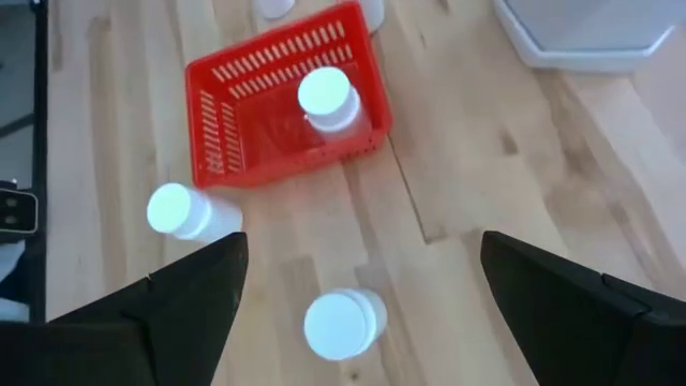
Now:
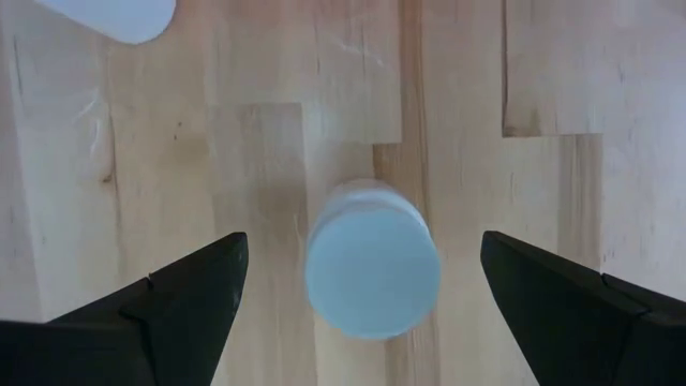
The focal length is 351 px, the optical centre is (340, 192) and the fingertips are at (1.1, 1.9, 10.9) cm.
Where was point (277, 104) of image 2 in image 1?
[299, 259]
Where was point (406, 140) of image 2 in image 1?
[371, 260]
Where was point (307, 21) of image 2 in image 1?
[306, 210]
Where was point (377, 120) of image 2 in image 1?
[353, 253]
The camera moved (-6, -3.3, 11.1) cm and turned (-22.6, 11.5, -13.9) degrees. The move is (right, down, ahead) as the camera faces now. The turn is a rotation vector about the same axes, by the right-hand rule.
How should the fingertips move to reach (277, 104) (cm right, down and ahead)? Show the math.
In image 1: (299, 259)
Lens distortion: small
Without the rotation = (299, 259) rotated by (22.6, -11.5, 13.9) degrees = (225, 98)
Disparity in x = 225 - 277 = -52 px
Pixels from centre = 225 - 340 = -115 px
Depth = (focal length * move right - pixels from centre * move ahead) / disparity = (351 * (-6) - (-115) * 11.1) / (-52) = (-2106 - (-1276.5)) / (-52) = -829.5 / (-52) = 16.0 cm
Right of the camera = (x - centre x) * depth / focal length = (277 - 340) * 16.0 / 351 = -2.9 cm
Down from the camera = (y - centre y) * depth / focal length = (104 - 192) * 16.0 / 351 = -4.0 cm
Offset = (right, down, depth) - fingertips = (-2.9, -4.0, 16.0) - (1.1, 1.9, 10.9) = (-4.0, -5.9, 5.1) cm
Would closing now pinch that exact spot? no
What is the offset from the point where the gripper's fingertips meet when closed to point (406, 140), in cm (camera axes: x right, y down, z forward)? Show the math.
In image 1: (371, 260)
Lens distortion: small
Without the rotation = (371, 260) rotated by (22.6, -11.5, 13.9) degrees = (300, 117)
Disparity in x = 300 - 406 = -106 px
Pixels from centre = 300 - 340 = -40 px
Depth = (focal length * move right - pixels from centre * move ahead) / disparity = (351 * (-6) - (-40) * 11.1) / (-106) = (-2106 - (-444)) / (-106) = -1662 / (-106) = 15.7 cm
Right of the camera = (x - centre x) * depth / focal length = (406 - 340) * 15.7 / 351 = 3.0 cm
Down from the camera = (y - centre y) * depth / focal length = (140 - 192) * 15.7 / 351 = -2.3 cm
Offset = (right, down, depth) - fingertips = (3.0, -2.3, 15.7) - (1.1, 1.9, 10.9) = (1.9, -4.2, 4.8) cm
Would closing now pinch that exact spot? no
